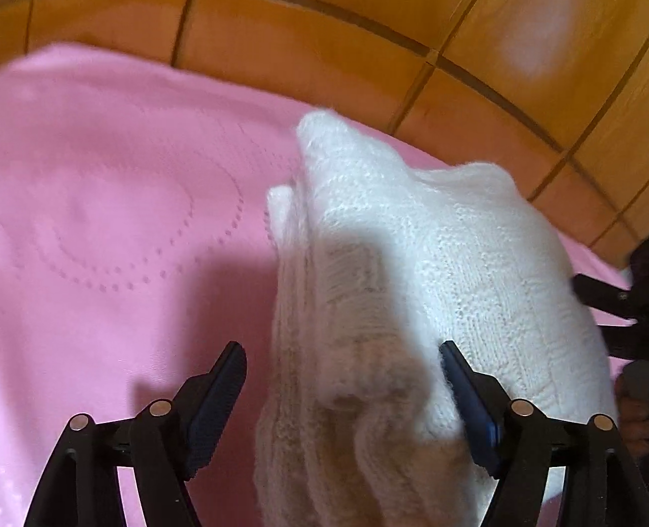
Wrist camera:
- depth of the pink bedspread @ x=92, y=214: 0.178 metres
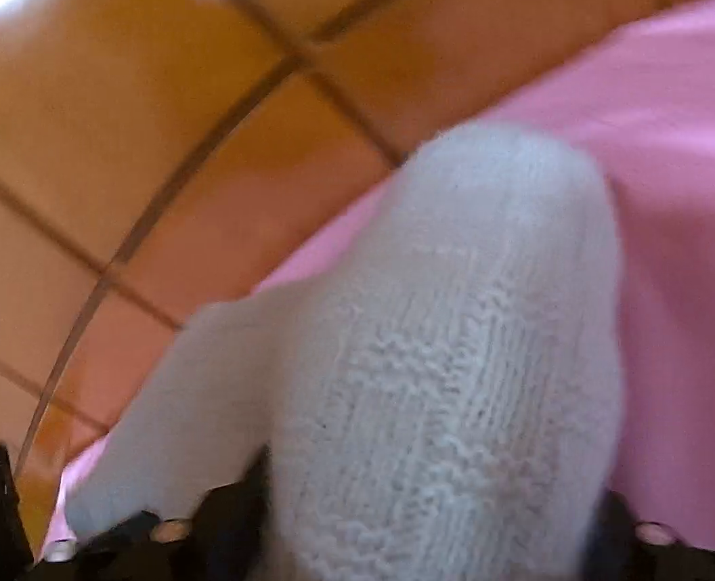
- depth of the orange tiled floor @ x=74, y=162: 0.409 metres
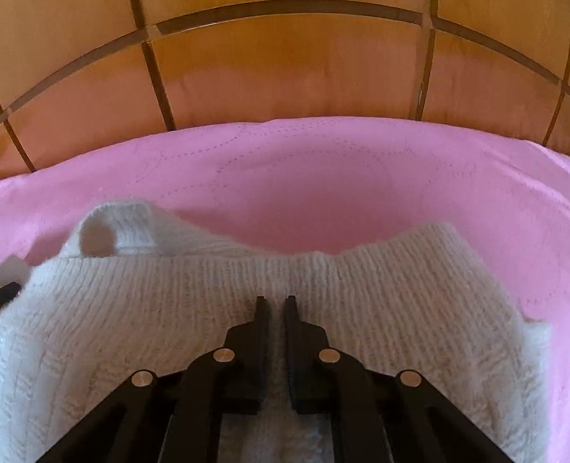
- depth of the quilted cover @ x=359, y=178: 0.237 metres
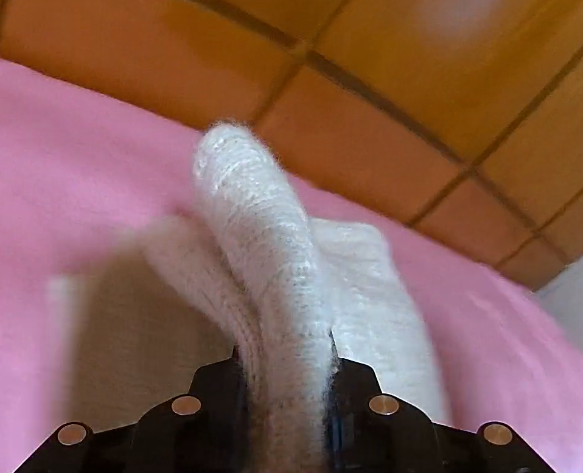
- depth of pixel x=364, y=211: 0.634 metres
